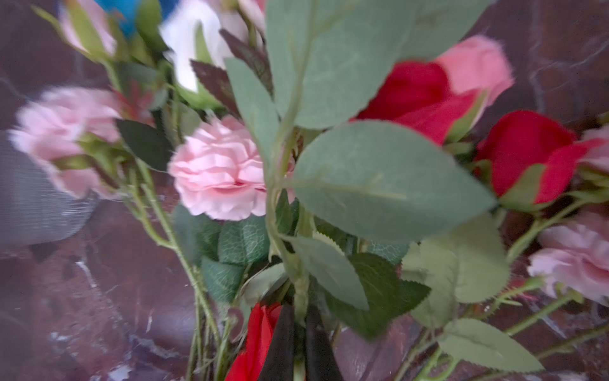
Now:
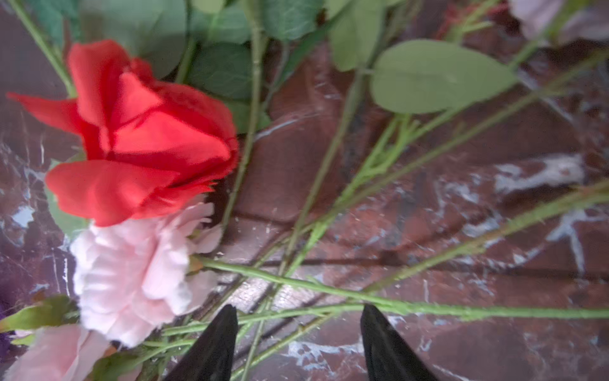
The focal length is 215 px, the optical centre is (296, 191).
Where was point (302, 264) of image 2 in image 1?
out of view
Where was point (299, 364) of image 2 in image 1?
out of view
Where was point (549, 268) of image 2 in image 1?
out of view
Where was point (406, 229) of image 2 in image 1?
out of view
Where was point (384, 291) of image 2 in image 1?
out of view
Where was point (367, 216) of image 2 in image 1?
out of view
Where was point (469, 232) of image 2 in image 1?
out of view
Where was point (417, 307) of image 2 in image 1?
out of view
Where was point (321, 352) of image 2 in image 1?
out of view
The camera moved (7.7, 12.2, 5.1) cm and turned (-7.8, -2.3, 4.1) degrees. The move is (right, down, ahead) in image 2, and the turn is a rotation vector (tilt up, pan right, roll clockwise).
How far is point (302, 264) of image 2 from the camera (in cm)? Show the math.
Same point in image 1: out of view, so can't triangulate
Depth ≈ 15.7 cm
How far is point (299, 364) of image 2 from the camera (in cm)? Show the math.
Same point in image 1: out of view, so can't triangulate
Depth ≈ 16.8 cm
